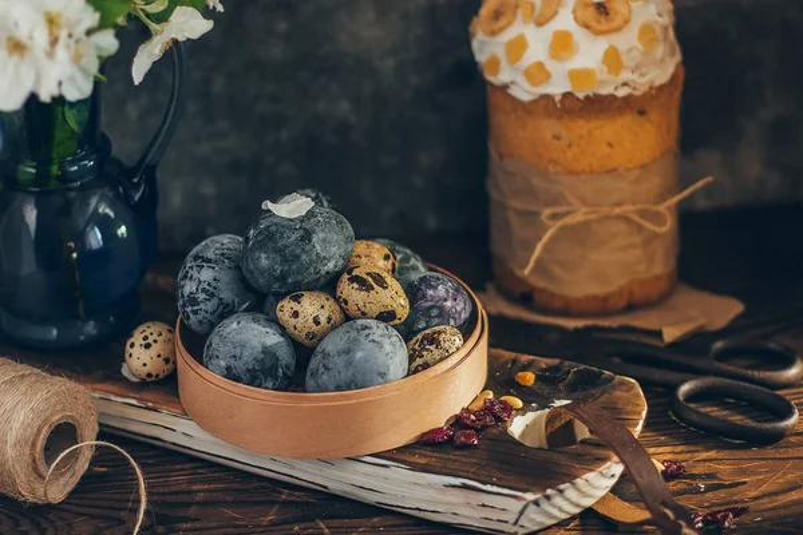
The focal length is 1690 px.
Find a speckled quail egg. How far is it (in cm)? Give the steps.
Pixel: (372, 296)
Opposite edges: (337, 281), (408, 310)
Apparent size = √((408 − 337)² + (310 − 281)²) = 77 px
Real size ≈ 3.4 cm
Distance from the camera = focal length × real size / apparent size = 1690 × 3.4 / 77 = 74.6 cm
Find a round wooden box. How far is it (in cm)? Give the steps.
Pixel: (331, 409)
Opposite edges: (189, 412), (481, 388)
Apparent size = √((481 − 189)² + (412 − 388)²) = 293 px
Real size ≈ 12.7 cm
Distance from the camera = focal length × real size / apparent size = 1690 × 12.7 / 293 = 73.3 cm
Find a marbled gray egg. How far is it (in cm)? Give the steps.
Pixel: (296, 250)
Opposite edges: (241, 266), (353, 234)
Apparent size = √((353 − 241)² + (266 − 234)²) = 116 px
Real size ≈ 5.2 cm
Distance from the camera = focal length × real size / apparent size = 1690 × 5.2 / 116 = 75.8 cm
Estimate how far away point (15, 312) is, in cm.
83.8
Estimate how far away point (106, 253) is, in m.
0.82
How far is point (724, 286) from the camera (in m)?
0.94
